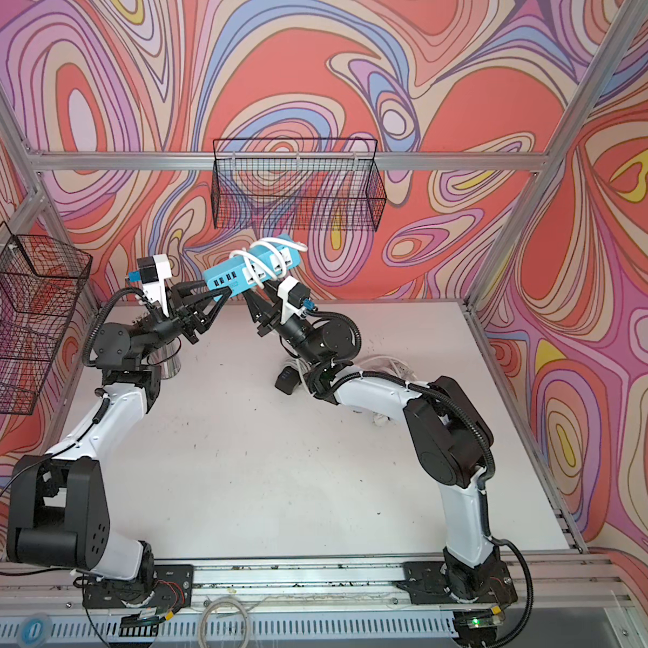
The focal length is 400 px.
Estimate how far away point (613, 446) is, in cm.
75.5
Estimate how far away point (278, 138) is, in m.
0.901
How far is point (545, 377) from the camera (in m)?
0.948
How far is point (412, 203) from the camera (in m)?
1.013
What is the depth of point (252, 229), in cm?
107.7
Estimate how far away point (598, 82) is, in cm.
77.8
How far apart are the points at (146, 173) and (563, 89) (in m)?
0.920
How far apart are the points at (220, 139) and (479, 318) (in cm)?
93.0
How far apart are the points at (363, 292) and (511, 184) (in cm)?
46.5
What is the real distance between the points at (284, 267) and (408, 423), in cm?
30.4
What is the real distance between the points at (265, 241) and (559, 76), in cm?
72.0
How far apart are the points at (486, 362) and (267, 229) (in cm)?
70.9
